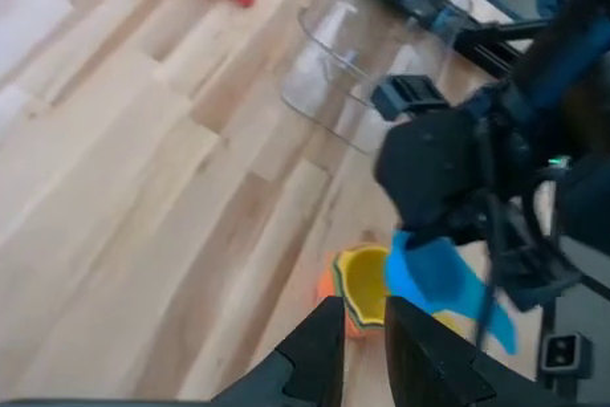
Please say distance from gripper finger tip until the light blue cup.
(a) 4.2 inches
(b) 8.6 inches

(b)

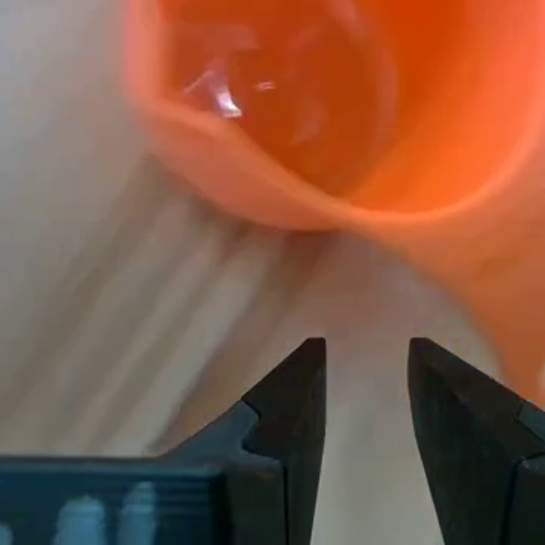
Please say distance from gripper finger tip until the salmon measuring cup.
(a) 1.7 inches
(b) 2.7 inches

(b)

